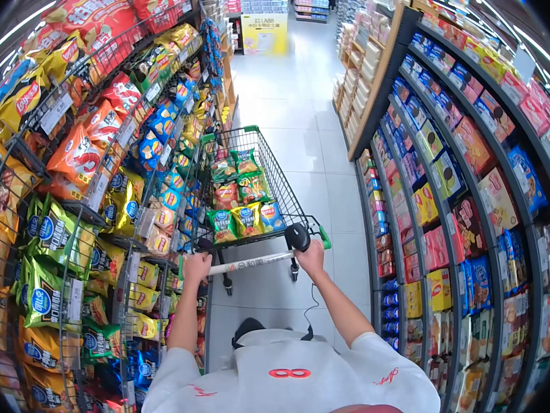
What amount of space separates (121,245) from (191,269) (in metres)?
0.297

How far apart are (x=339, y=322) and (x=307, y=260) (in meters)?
0.213

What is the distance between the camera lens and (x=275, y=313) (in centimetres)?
148.9

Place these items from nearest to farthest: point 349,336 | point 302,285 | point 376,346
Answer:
1. point 376,346
2. point 349,336
3. point 302,285

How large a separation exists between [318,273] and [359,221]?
1420 millimetres

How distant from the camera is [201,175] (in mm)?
1410

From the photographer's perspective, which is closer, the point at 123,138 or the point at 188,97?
the point at 123,138

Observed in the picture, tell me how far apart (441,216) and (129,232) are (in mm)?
1352

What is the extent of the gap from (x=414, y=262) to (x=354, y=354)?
111.5cm

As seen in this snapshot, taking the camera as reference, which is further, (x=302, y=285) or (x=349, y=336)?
(x=302, y=285)

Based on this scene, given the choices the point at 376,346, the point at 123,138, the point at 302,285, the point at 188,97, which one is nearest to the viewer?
the point at 376,346

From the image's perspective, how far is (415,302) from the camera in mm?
983

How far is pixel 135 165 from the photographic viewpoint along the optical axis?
812mm

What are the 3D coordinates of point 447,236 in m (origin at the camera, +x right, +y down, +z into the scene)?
(0.837, 0.144, 0.768)

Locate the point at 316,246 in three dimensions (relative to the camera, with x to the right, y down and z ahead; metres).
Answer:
(0.127, 0.121, 0.634)

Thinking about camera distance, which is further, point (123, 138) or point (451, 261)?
point (451, 261)

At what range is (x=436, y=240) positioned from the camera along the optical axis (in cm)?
88.4

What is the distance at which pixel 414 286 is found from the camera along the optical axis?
104.4 cm

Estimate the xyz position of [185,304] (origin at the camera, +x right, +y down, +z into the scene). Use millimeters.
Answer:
(-242, 267, 494)

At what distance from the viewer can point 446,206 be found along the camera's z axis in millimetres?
803

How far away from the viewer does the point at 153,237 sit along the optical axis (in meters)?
0.829

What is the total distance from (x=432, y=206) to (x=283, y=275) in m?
1.174

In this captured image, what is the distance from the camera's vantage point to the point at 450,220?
75.7cm
